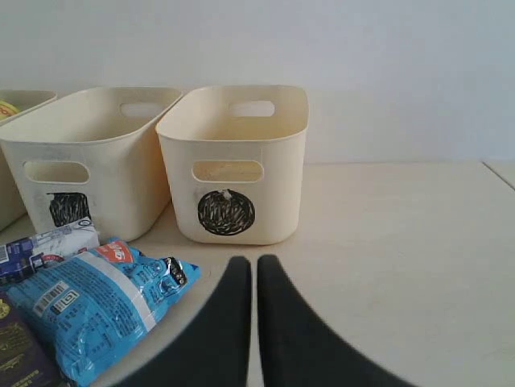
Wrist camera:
Which vertical line of a 3x3 composition grid lies closer to the dark purple carton @ (26, 367): left or right?
A) left
B) right

A) left

Is it true that the part of the dark purple carton @ (26, 367) is anywhere but the left half of the image?
A) yes
B) no

B) no

